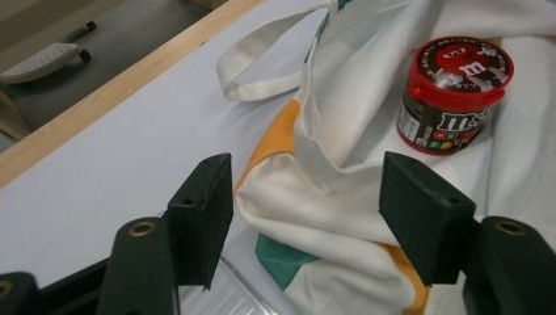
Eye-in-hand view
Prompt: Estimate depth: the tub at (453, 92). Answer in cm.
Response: Measured from the camera, the tub at (453, 92) is 18.8 centimeters away.

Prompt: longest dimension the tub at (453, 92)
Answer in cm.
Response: At full length, the tub at (453, 92) measures close to 9.1 centimeters.

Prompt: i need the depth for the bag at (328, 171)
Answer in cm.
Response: Seen from the camera, the bag at (328, 171) lies at a depth of 16.9 centimeters.

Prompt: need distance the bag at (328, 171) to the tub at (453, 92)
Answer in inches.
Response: The Euclidean distance from the bag at (328, 171) to the tub at (453, 92) measures 4.0 inches.

